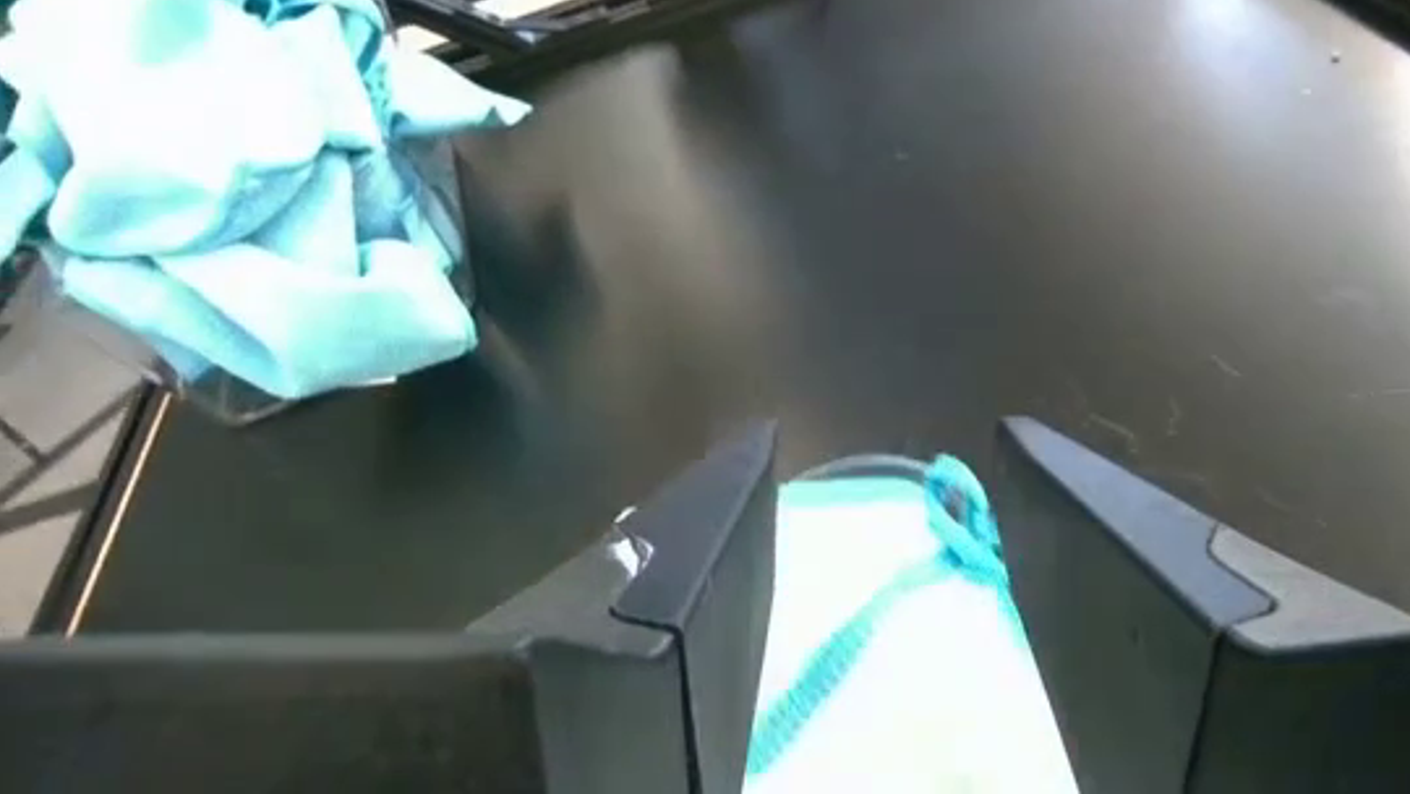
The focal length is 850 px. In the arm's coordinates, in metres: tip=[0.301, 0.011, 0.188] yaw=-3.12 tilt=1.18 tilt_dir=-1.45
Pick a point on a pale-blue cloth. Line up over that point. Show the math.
Pale-blue cloth: at (223, 116)
Where the gripper would land: below the picture
Gap right in the picture ≈ -0.270 m
Gap up in the picture ≈ 0.240 m
Picture right, in the arm's axes = (cos(yaw), sin(yaw)) = (cos(-3.12), sin(-3.12)) = (-1.000, -0.022)
Picture up, in the arm's axes = (-sin(yaw), cos(yaw)) = (0.022, -1.000)
Move = gap right * picture right + gap up * picture up = -0.270 * (-1.000, -0.022) + 0.240 * (0.022, -1.000) = (0.275, -0.234) m
Target = tip + move = (0.301, 0.011) + (0.275, -0.234) = (0.576, -0.223) m
Length of the move = sqrt(0.275^2 + (-0.234)^2) = 0.361 m
Lined up before the move (within 0.02 m)? 0.361 >= 0.02, so no
